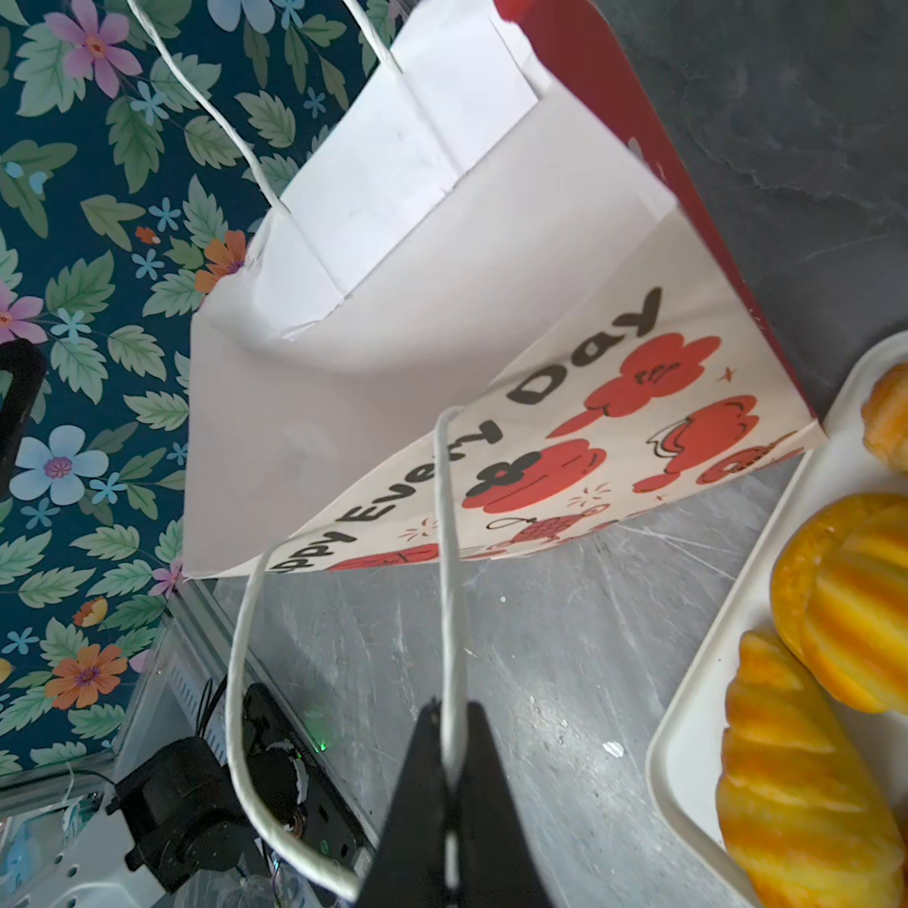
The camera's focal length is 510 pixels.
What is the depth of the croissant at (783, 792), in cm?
24.2
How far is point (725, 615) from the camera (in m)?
0.307
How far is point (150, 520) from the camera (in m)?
0.649
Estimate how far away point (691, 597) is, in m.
0.329
